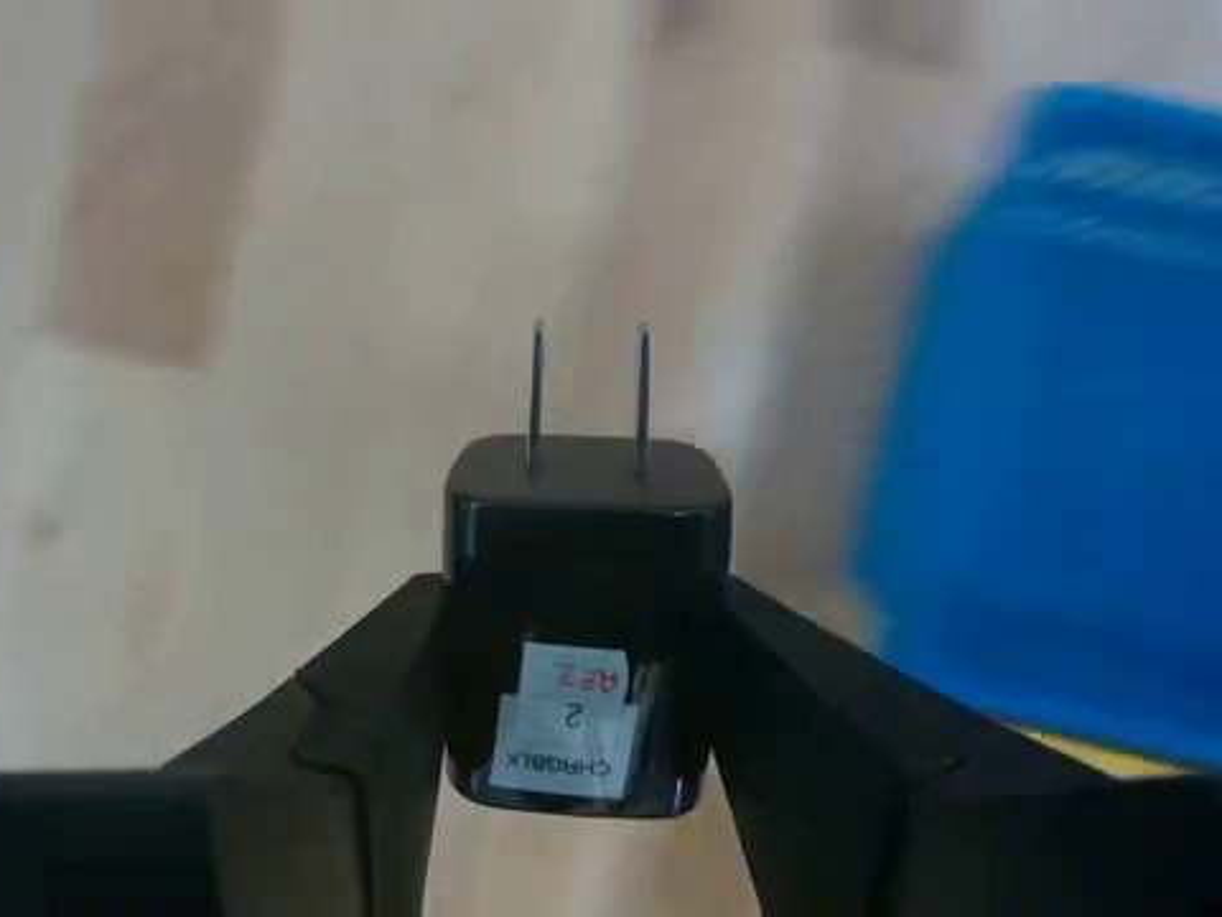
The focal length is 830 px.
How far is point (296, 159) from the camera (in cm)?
20.7
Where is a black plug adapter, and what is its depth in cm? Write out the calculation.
Position in the image: (584, 513)
Edge pixels: (447, 562), (727, 576)
Size in the image = sqrt((727 - 447)^2 + (576 - 562)^2) = 280 px
Real size: about 3.0 cm
Depth = focal length * real size / size in the image = 830 * 3.0 / 280 = 8.9 cm
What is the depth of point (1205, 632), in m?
0.200
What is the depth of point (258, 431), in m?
0.212
